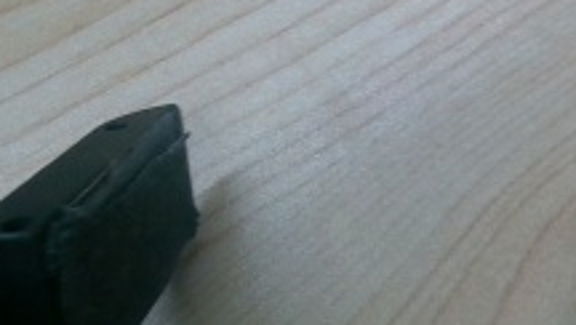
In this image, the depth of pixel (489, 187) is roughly 3.9 in.
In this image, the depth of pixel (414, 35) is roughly 4.5 in.
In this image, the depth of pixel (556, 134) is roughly 3.9 in.
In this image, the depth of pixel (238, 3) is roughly 4.8 in.
